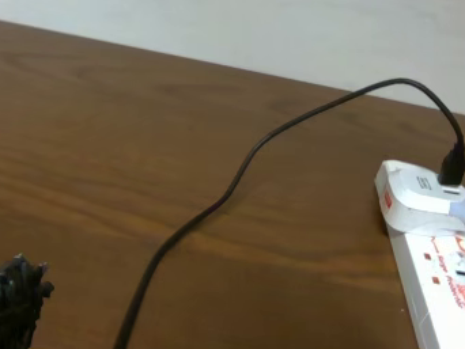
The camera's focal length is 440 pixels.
How far do I need to slide sideways to line up with the white power strip seen at (428, 209) (cm)? Round it. Format: JSON Count right as positive. Answer: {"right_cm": 13}
How far ahead of your fingertips is the white power strip seen at (428, 209), counting only the way the gripper faces (cm)? Round it. Format: JSON Answer: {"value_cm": 20}
